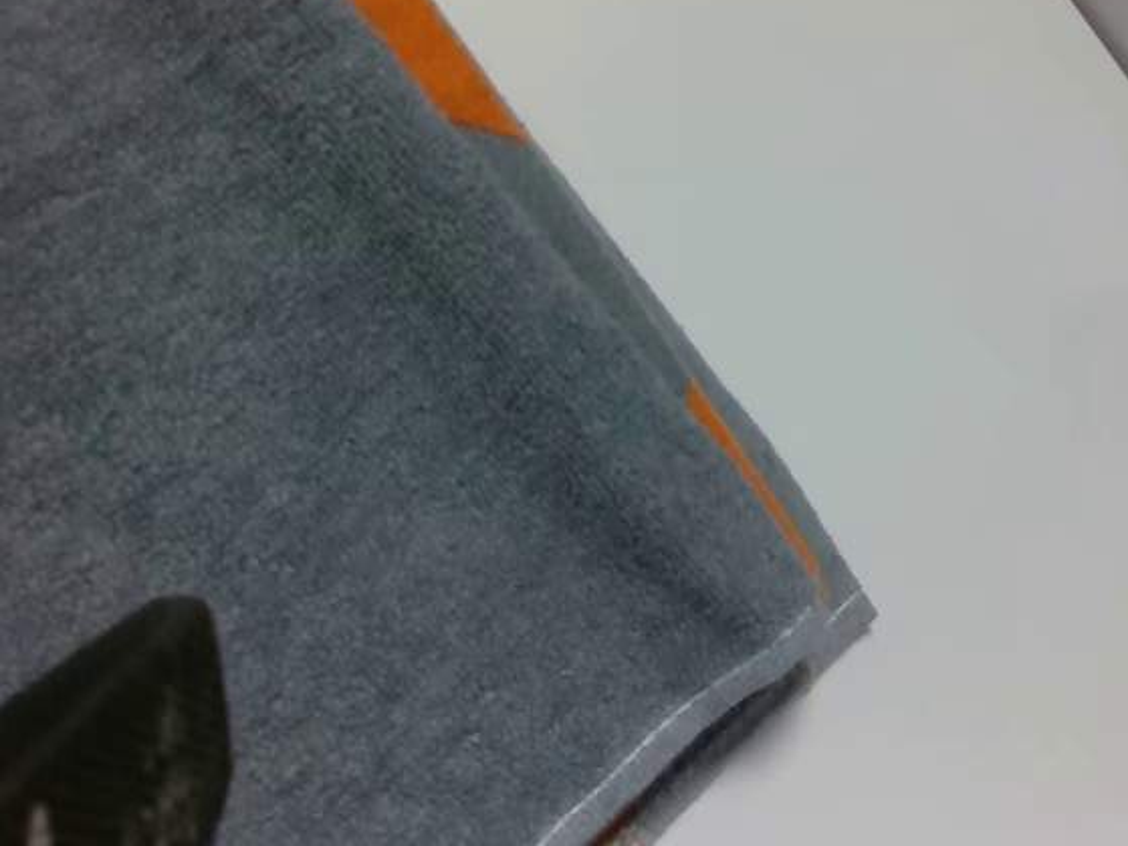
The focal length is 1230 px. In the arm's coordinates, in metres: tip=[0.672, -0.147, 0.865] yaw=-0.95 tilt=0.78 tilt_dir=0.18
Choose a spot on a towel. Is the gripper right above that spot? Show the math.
Towel: pixel (344, 382)
Spot straight below the gripper: (419, 696)
Offset right in the image ≈ -0.016 m
Offset up in the image ≈ 0.052 m
Image right, in the arm's axes = (cos(yaw), sin(yaw)) = (cos(-0.95), sin(-0.95)) = (0.582, -0.813)
Image up, in the arm's axes = (-sin(yaw), cos(yaw)) = (0.813, 0.582)
Move = offset right × image right + offset up × image up = -0.016 × (0.582, -0.813) + 0.052 × (0.813, 0.582) = (0.033, 0.043) m
New position = tip + move = (0.672, -0.147) + (0.033, 0.043) = (0.705, -0.104) m
Length of the move = √(0.033² + 0.043²) = 0.054 m
Lined up (within 0.02 m)? 0.054 ≥ 0.02, so no
